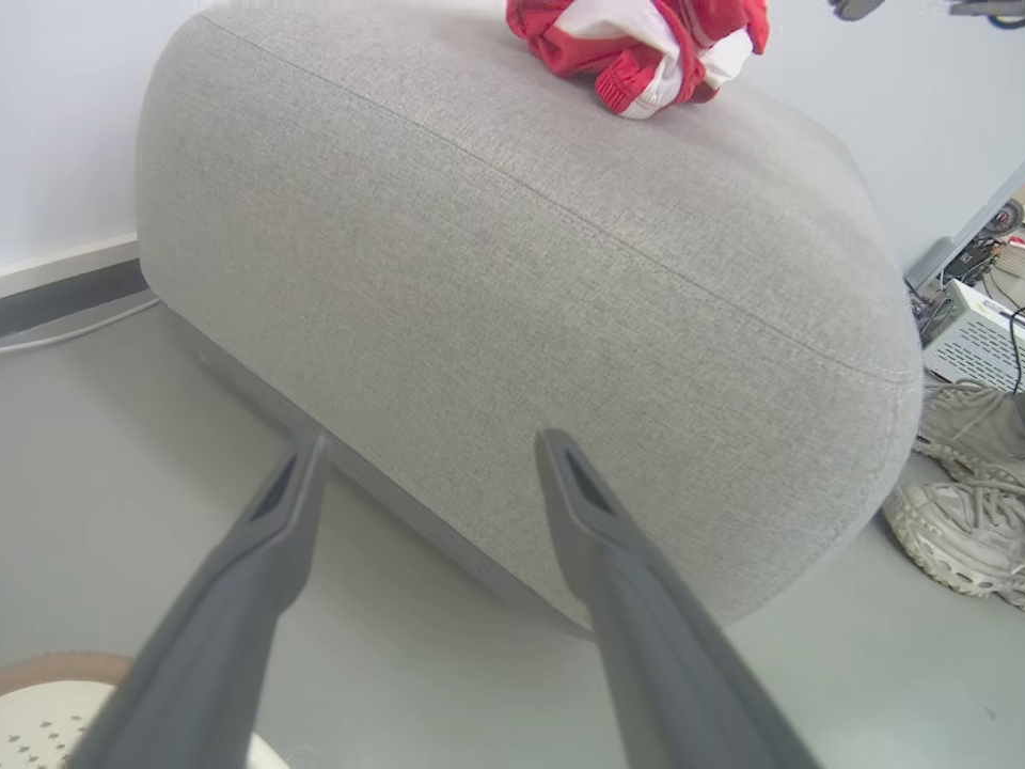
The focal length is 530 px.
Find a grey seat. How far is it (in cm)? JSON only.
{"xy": [467, 263], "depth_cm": 27.5}
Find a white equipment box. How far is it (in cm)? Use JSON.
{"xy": [970, 354], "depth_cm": 100.4}
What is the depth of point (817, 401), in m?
0.231
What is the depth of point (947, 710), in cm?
49.1
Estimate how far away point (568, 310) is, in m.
0.258
